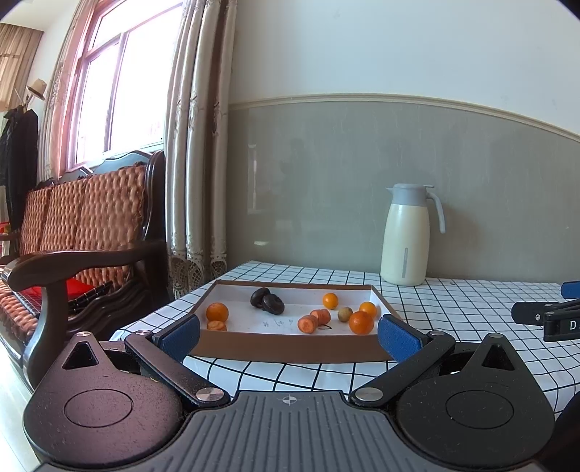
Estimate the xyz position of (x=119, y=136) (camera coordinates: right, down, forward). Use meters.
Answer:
(-0.971, -0.653, 1.214)

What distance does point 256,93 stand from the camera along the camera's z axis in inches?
33.89

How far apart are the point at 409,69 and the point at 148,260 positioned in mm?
1104

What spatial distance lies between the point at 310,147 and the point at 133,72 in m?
1.225

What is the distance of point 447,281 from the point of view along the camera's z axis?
0.723m

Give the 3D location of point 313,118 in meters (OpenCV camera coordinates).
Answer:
(0.076, -0.437, 0.814)

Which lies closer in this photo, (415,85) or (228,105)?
(415,85)

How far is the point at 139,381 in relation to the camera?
0.060 meters

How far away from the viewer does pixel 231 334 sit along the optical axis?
0.350 m

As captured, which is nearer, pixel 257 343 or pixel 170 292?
pixel 257 343

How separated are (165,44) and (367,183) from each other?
1304 mm

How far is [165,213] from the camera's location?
2.908ft

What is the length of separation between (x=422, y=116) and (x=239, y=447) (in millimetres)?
921

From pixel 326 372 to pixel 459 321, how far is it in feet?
1.089

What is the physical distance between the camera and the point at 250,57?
842 millimetres

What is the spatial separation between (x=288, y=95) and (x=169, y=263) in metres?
0.713

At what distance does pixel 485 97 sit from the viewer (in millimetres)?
630

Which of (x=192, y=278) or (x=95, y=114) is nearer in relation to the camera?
(x=192, y=278)

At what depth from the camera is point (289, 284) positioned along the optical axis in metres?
0.561

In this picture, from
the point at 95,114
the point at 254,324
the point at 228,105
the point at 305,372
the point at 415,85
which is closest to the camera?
the point at 305,372

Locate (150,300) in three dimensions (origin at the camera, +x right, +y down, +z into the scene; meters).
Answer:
(-0.499, 0.175, 0.865)

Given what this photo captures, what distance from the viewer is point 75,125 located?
1.356 metres

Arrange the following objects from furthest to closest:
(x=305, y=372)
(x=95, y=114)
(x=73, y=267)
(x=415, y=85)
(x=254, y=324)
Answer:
(x=95, y=114), (x=415, y=85), (x=73, y=267), (x=254, y=324), (x=305, y=372)
